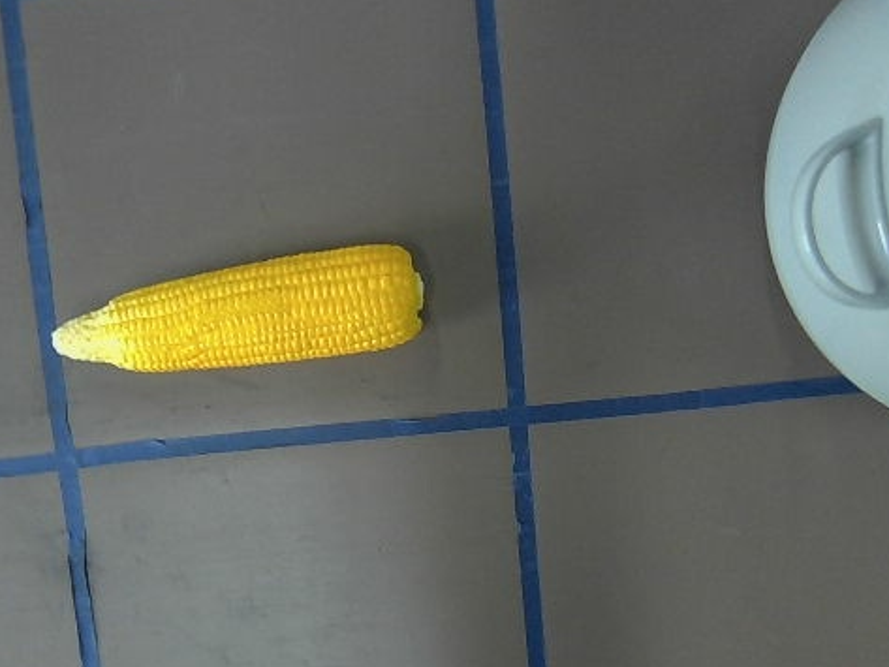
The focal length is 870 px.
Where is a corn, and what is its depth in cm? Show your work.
Position in the image: (335, 301)
Opposite edges: (53, 343), (421, 290)
Span in the image = sqrt((421 - 53)^2 + (343 - 290)^2) = 372 px
Actual span: about 18.1 cm
Distance = focal length * actual span / span in the image = 870 * 18.1 / 372 = 42.3 cm
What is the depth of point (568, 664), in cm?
46.8
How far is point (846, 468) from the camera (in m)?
0.461
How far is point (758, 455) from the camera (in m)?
0.459
